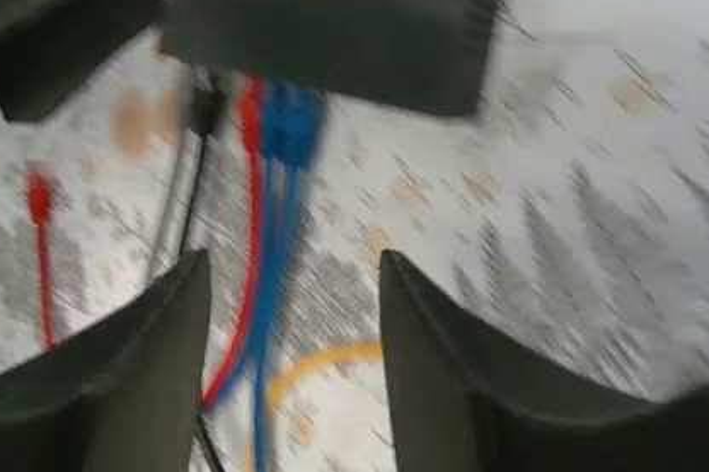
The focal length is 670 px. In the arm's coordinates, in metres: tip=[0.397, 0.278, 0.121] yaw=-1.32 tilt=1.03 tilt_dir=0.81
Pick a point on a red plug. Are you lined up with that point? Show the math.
Red plug: at (36, 181)
Going straight down, the gripper lands at: (506, 222)
Error right in the image ≈ -0.322 m
Error up in the image ≈ 0.000 m
Image right, in the arm's axes = (cos(yaw), sin(yaw)) = (cos(-1.32), sin(-1.32)) = (0.248, -0.969)
Image up, in the arm's axes = (-sin(yaw), cos(yaw)) = (0.969, 0.248)
Move = error right · image right + error up · image up = -0.322 · (0.248, -0.969) + 0.000 · (0.969, 0.248) = (-0.080, 0.312) m
New position = tip + move = (0.397, 0.278) + (-0.080, 0.312) = (0.317, 0.590) m
Distance to move = √((-0.080)² + 0.312²) = 0.322 m
Lined up (within 0.02 m)? 0.322 ≥ 0.02, so no
